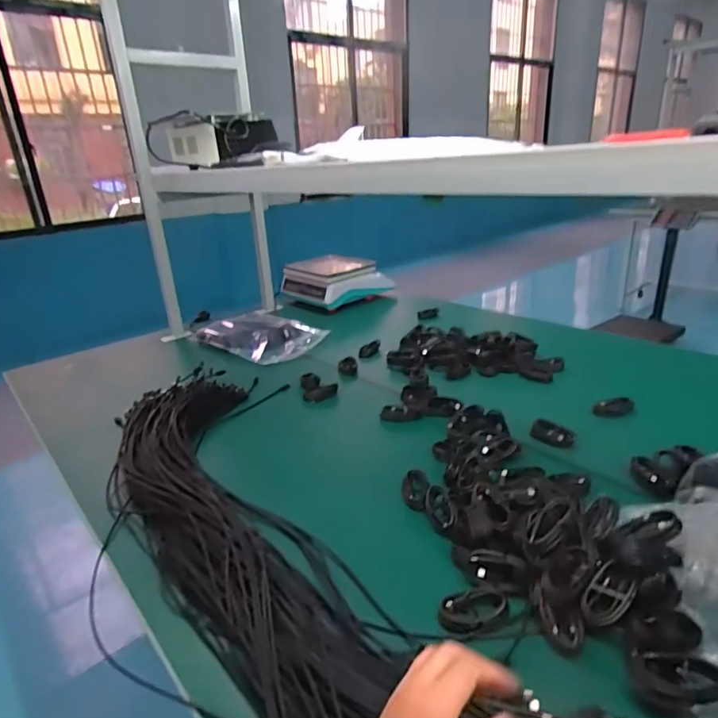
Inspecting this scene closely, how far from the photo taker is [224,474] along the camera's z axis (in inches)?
30.49

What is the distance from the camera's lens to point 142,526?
68.8 centimetres

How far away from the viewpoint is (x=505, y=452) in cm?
78.2

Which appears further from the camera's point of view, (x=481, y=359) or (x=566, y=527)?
(x=481, y=359)

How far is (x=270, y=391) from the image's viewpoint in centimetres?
106.4

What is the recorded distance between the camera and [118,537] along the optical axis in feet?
2.230

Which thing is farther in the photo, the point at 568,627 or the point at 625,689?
the point at 568,627

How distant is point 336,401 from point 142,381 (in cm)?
63.2

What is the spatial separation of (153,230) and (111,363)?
372 millimetres

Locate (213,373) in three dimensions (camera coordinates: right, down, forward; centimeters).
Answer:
(-32.9, 3.3, 110.8)

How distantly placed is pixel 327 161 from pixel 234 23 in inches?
27.35

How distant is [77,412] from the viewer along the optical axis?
1.153 metres

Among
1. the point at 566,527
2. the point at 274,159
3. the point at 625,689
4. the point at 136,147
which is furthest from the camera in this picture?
the point at 136,147

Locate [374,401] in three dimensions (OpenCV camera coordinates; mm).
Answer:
(32, 88, 1005)

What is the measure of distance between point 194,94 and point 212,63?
0.358 feet

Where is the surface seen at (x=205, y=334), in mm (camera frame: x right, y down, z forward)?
(-413, -65, 1317)

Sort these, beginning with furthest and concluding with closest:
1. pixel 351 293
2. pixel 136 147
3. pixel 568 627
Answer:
pixel 351 293
pixel 136 147
pixel 568 627

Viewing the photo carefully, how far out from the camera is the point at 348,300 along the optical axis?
62.47 inches

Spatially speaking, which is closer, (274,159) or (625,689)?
(625,689)

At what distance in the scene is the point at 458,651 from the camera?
34.6cm

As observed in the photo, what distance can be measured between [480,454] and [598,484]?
0.556ft

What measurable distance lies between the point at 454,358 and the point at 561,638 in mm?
649

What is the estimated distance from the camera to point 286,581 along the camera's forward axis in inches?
22.20
